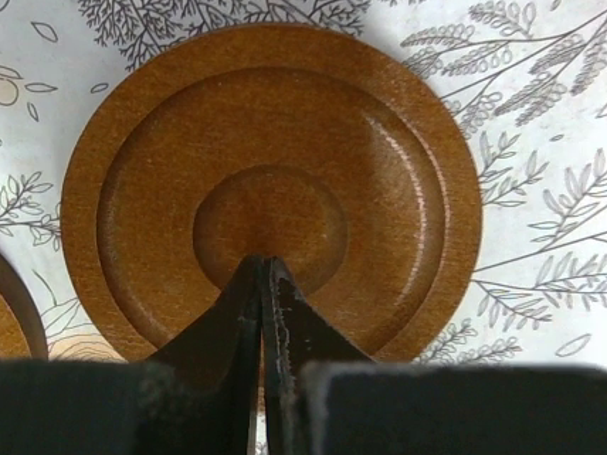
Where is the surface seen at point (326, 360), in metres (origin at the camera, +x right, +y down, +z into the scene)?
(0.003, 0.019, 0.080)

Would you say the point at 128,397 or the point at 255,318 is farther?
the point at 255,318

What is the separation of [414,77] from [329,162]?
1.14 inches

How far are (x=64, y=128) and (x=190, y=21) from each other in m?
0.043

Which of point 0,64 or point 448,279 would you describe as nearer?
point 0,64

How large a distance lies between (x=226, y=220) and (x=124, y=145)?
0.108 feet

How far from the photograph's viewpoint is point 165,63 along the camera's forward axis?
0.410 feet

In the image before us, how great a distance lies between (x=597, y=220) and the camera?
16.5 cm

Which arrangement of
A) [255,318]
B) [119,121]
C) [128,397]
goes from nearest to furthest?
[128,397]
[255,318]
[119,121]

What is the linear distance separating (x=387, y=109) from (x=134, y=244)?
0.245 feet

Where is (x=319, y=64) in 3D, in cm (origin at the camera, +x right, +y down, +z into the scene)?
(0.4, -3.8, 12.8)

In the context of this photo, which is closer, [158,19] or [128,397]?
[128,397]

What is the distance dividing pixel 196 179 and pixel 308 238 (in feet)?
0.110

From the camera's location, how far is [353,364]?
3.6 centimetres

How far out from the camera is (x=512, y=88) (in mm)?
147

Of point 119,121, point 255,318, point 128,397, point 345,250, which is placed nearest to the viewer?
point 128,397

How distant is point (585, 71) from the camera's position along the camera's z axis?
0.147 meters

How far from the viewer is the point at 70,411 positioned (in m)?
0.032

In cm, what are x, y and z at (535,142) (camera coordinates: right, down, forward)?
(6.3, -2.3, 15.3)

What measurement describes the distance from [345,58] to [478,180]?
0.046 metres

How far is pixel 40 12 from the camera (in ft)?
0.419

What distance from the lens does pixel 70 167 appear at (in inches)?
5.27

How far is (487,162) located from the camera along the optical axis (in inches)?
6.07
